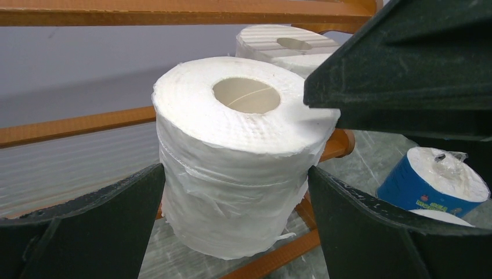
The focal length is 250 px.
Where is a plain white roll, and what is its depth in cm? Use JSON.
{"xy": [267, 46], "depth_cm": 22.5}
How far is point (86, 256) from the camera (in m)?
0.077
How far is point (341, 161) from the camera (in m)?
0.514
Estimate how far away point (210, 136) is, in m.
0.110
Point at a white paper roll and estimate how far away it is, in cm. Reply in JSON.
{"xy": [243, 138], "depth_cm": 11.2}
